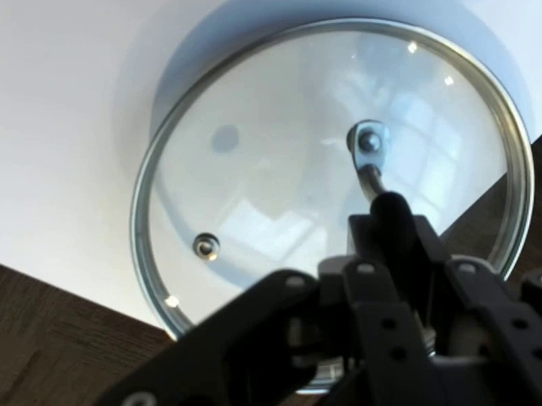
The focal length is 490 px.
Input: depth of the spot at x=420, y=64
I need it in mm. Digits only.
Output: 191
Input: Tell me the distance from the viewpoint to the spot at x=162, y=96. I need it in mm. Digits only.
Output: 190
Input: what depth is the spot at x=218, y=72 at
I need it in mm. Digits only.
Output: 185
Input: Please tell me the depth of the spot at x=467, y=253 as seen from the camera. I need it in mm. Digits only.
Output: 223
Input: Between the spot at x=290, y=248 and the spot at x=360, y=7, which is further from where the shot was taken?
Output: spot at x=290, y=248
